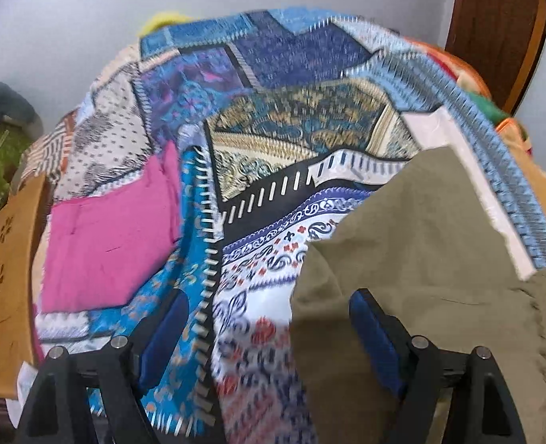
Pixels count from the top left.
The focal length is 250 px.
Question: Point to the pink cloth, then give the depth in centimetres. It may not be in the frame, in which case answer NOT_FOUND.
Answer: (109,242), 24 cm

